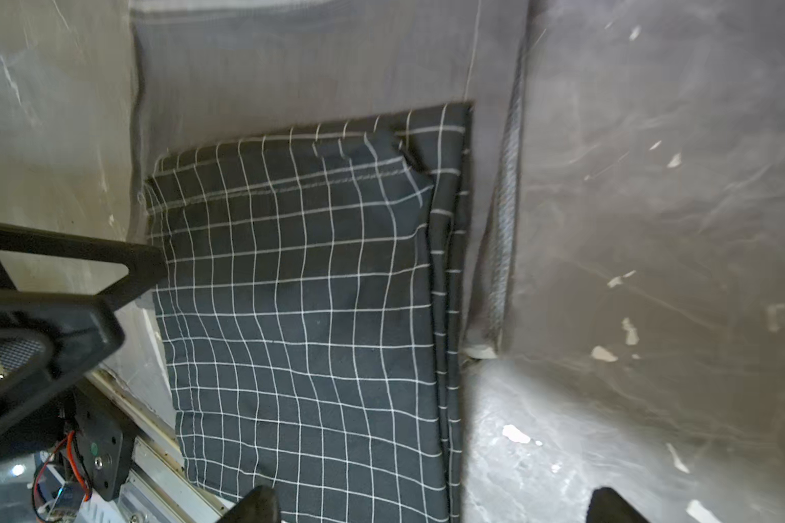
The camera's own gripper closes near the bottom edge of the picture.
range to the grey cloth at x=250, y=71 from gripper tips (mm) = 229
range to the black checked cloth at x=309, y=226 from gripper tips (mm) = 143
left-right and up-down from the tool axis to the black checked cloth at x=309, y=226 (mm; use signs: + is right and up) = (-64, 42)
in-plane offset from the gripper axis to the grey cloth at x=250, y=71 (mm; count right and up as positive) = (-102, 113)
